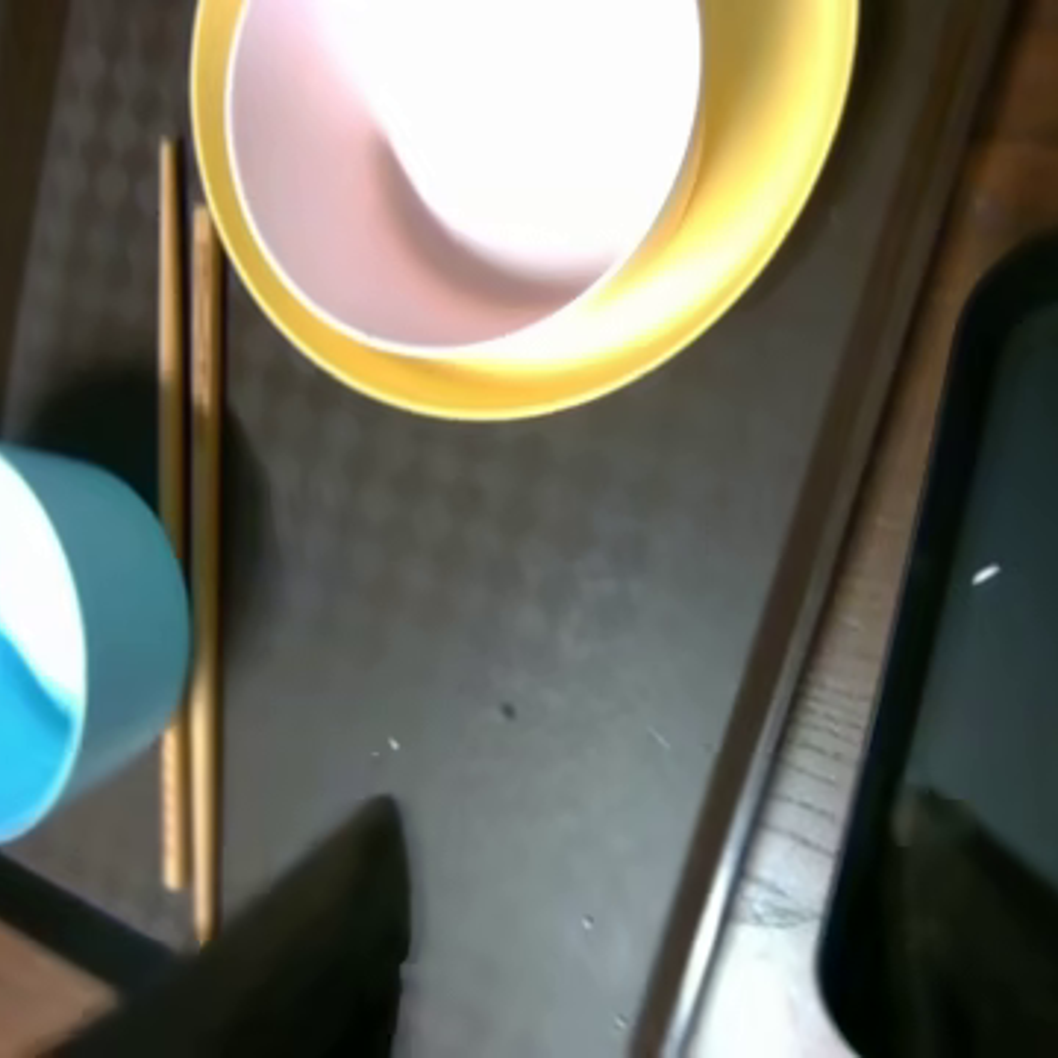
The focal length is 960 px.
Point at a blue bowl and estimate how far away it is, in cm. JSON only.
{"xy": [10, 603], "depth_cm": 33.0}
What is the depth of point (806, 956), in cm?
25.3
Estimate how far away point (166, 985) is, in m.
0.06
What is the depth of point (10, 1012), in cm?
35.2
